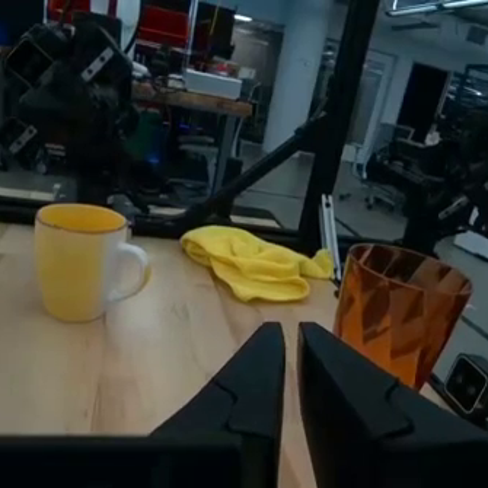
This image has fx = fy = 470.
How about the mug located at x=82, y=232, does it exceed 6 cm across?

yes

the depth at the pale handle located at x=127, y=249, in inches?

18.3 in

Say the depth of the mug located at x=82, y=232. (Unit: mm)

431 mm

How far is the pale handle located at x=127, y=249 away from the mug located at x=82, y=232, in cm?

4.9 cm

